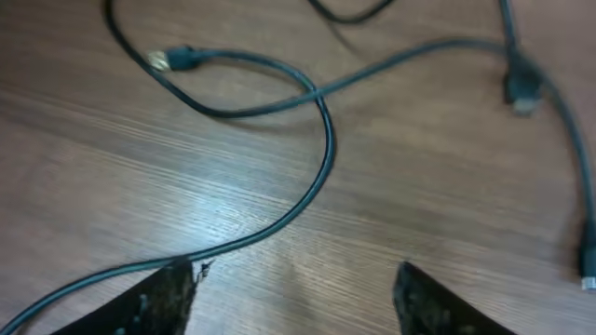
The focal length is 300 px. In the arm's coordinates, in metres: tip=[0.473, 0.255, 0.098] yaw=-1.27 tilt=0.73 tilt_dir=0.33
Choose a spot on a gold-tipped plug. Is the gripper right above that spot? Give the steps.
Gold-tipped plug: pixel (172, 59)
Where the gripper would land: (301, 263)
Offset right in the image ≈ -0.097 m
Offset up in the image ≈ 0.146 m
Image right, in the arm's axes = (cos(yaw), sin(yaw)) = (cos(-1.27), sin(-1.27)) = (0.296, -0.955)
Image up, in the arm's axes = (-sin(yaw), cos(yaw)) = (0.955, 0.296)
Move = offset right × image right + offset up × image up = -0.097 × (0.296, -0.955) + 0.146 × (0.955, 0.296) = (0.111, 0.136) m
New position = tip + move = (0.473, 0.255) + (0.111, 0.136) = (0.584, 0.391) m
Distance to move = √(0.111² + 0.136²) = 0.176 m
Lined up (within 0.02 m)? 0.176 ≥ 0.02, so no
